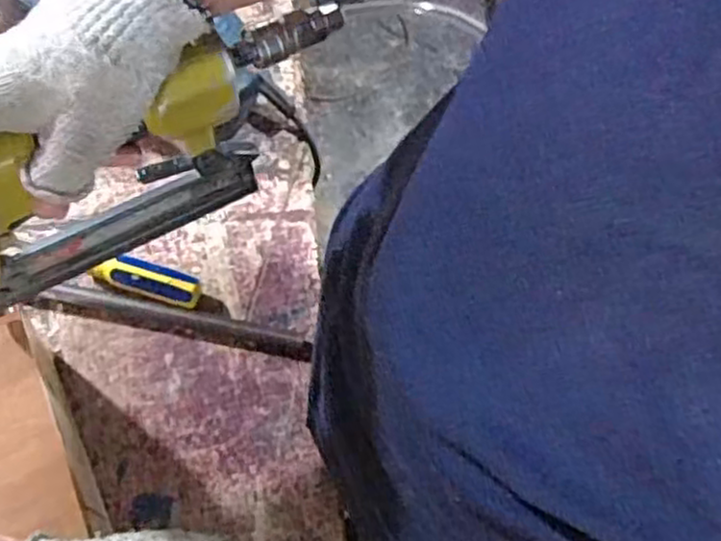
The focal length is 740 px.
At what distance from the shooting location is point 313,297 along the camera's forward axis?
62.3 cm

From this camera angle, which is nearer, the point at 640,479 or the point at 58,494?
the point at 640,479

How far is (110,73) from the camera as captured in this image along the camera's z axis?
1.016 ft

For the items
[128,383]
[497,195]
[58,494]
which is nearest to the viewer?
[497,195]

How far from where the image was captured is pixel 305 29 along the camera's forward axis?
39.2cm

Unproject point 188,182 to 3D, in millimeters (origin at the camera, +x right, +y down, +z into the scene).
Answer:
(-108, -55, 448)

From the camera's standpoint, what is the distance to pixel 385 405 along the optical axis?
392 mm

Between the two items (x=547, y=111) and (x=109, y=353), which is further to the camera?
(x=109, y=353)

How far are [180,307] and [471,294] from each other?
32.6 cm

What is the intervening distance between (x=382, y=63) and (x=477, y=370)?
139.8 cm

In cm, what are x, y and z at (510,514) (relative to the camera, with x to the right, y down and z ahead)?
(6.2, 10.3, 33.4)

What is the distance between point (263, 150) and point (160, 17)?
0.360 meters

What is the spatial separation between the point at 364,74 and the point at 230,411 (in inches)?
46.66

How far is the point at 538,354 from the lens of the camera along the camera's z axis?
1.022 ft

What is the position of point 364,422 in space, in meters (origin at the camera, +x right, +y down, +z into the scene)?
(0.001, 0.086, 0.430)

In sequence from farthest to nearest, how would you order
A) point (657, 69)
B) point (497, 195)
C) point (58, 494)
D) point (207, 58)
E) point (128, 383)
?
point (128, 383), point (58, 494), point (207, 58), point (497, 195), point (657, 69)

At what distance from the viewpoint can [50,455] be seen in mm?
433

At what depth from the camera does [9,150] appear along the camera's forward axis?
339 mm

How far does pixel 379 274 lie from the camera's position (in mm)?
370

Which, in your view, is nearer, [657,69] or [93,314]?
[657,69]

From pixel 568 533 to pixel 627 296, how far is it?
10.6 centimetres

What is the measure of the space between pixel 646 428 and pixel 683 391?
2.3 centimetres

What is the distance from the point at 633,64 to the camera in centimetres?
24.5
